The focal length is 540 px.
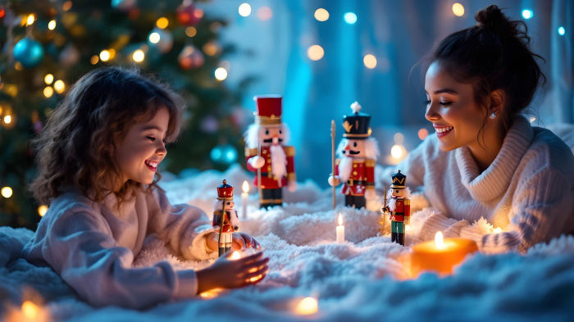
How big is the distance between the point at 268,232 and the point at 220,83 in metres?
1.31

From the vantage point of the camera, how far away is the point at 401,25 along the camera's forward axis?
269 cm

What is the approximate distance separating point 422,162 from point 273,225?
68cm

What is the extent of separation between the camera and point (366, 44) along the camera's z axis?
2.77 metres

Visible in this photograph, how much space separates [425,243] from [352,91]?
161 cm

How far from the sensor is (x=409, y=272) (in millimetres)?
1329

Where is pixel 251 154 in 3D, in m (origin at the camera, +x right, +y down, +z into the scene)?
(-0.14, -0.03, 2.07)

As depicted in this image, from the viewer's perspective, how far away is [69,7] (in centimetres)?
259

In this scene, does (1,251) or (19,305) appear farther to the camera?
(1,251)

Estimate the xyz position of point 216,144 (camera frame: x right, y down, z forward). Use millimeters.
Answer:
(-392, -91, 2965)

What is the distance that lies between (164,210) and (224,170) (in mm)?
1434

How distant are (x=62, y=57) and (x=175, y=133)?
44.7 inches

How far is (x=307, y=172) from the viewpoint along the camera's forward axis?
303 cm

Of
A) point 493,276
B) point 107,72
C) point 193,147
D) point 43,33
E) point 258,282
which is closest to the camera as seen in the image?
point 493,276

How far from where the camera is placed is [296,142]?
3.00 meters

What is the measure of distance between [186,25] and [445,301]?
2.19 meters

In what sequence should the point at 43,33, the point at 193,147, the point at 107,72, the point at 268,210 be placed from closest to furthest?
the point at 107,72, the point at 268,210, the point at 43,33, the point at 193,147

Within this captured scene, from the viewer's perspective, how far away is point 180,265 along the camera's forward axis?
1525mm

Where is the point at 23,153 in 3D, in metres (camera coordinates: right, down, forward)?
(-1.17, -0.03, 2.38)

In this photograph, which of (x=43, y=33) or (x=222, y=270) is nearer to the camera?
(x=222, y=270)

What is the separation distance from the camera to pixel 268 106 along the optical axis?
2.03 m

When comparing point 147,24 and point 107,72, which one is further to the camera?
point 147,24

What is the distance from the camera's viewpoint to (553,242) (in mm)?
1285
